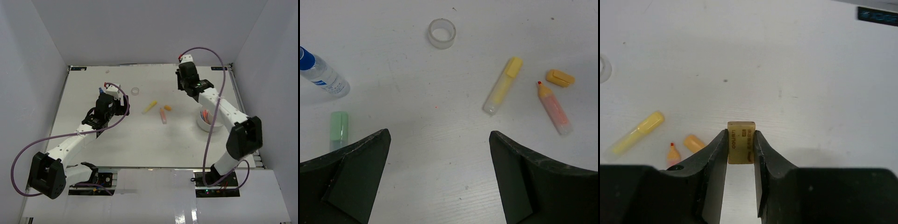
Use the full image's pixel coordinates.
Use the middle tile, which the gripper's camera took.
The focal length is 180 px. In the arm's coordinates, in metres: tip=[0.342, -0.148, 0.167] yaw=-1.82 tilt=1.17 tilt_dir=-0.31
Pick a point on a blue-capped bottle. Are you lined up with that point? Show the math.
Blue-capped bottle: pixel (324, 74)
Spot straight below the gripper: (431, 150)
Offset right in the picture ≈ -0.142 m
Offset up in the picture ≈ 0.088 m
Picture right, in the arm's axes = (cos(yaw), sin(yaw)) = (cos(-1.82), sin(-1.82)) = (-0.247, -0.969)
Picture up, in the arm's axes = (-sin(yaw), cos(yaw)) = (0.969, -0.247)
Move = offset right × picture right + offset up × picture up = -0.142 × (-0.247, -0.969) + 0.088 × (0.969, -0.247) = (0.120, 0.116) m
New position = tip + move = (0.342, -0.148) + (0.120, 0.116) = (0.462, -0.032) m
Distance to move = √(0.120² + 0.116²) = 0.167 m
Lined up (within 0.02 m)? 0.167 ≥ 0.02, so no
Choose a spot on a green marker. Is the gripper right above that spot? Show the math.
Green marker: pixel (339, 128)
Spot straight below the gripper: (431, 150)
Offset right in the picture ≈ -0.140 m
Offset up in the picture ≈ 0.029 m
Picture right, in the arm's axes = (cos(yaw), sin(yaw)) = (cos(-1.82), sin(-1.82)) = (-0.247, -0.969)
Picture up, in the arm's axes = (-sin(yaw), cos(yaw)) = (0.969, -0.247)
Move = offset right × picture right + offset up × picture up = -0.140 × (-0.247, -0.969) + 0.029 × (0.969, -0.247) = (0.063, 0.128) m
New position = tip + move = (0.342, -0.148) + (0.063, 0.128) = (0.405, -0.020) m
Distance to move = √(0.063² + 0.128²) = 0.143 m
Lined up (within 0.02 m)? 0.143 ≥ 0.02, so no
